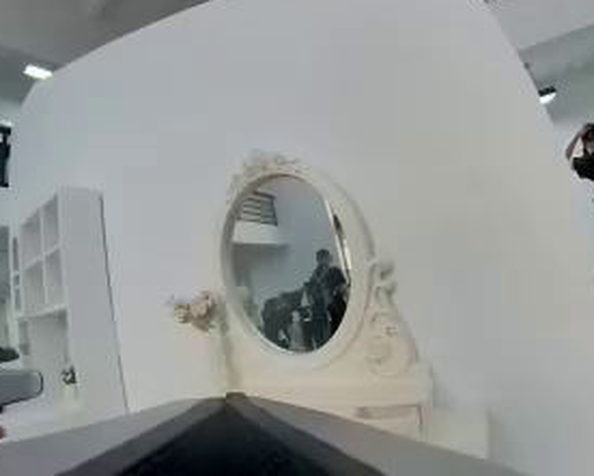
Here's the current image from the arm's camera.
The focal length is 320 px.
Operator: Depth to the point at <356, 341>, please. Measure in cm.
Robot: 88.2 centimeters.
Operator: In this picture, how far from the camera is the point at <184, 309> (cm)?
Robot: 99.0 centimeters.
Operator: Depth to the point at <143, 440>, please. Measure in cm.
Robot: 7.2 centimeters.
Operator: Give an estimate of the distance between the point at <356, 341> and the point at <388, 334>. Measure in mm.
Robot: 91 millimeters.
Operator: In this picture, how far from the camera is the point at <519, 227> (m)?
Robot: 0.747 meters.
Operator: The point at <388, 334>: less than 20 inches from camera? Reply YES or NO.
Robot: NO.
